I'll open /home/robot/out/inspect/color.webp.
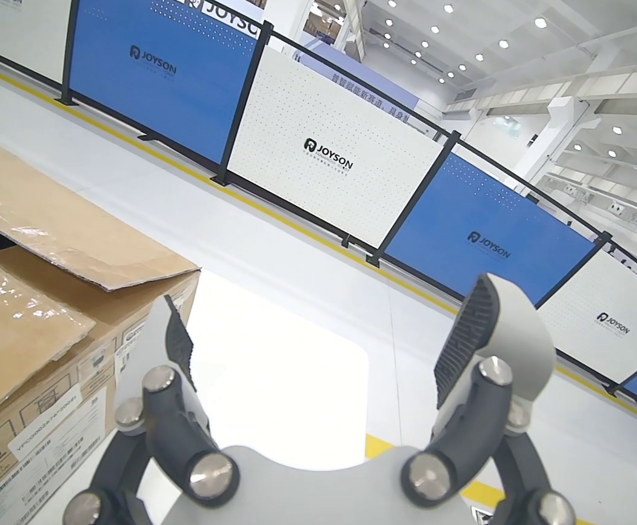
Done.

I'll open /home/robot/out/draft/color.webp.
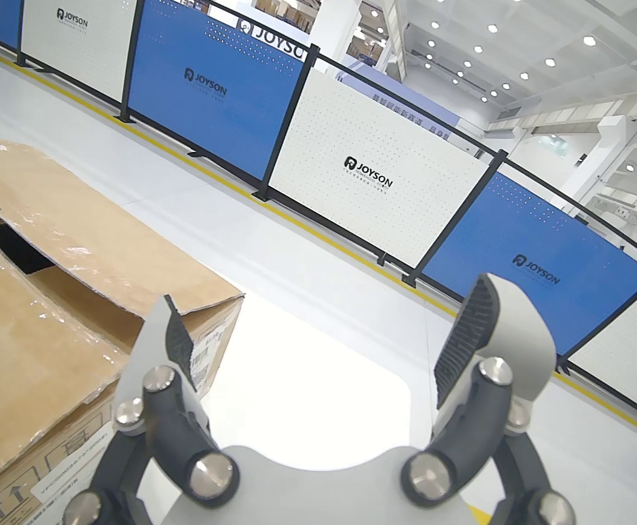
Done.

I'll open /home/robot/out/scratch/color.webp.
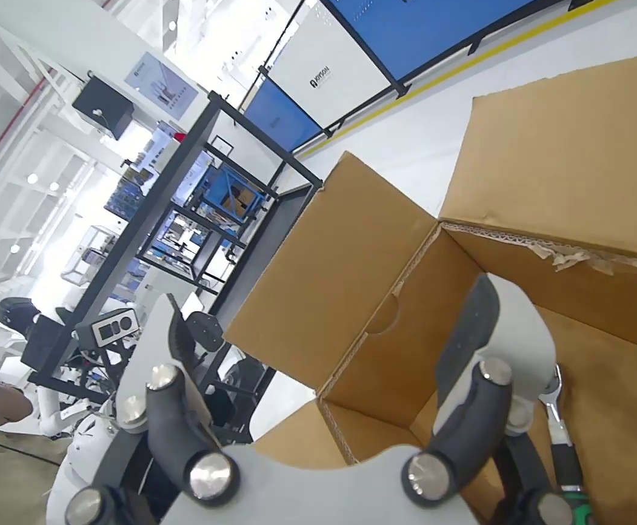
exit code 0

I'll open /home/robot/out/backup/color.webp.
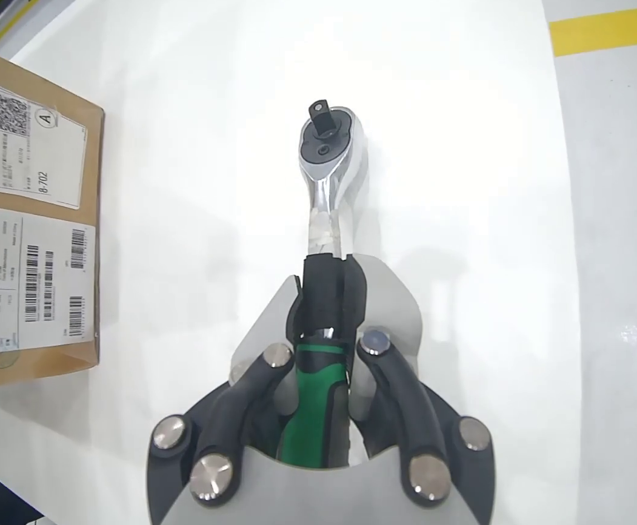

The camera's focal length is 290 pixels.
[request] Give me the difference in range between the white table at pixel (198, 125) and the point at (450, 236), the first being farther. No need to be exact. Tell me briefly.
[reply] That's about 8 cm.
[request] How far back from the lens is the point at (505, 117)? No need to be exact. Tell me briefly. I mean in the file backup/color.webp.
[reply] About 14 cm.
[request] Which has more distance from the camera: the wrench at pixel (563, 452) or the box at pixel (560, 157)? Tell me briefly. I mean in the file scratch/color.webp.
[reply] I think the wrench.
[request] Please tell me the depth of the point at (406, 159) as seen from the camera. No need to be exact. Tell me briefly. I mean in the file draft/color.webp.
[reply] That's 210 cm.
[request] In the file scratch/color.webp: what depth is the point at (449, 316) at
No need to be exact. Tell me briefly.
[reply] Looks like 34 cm.
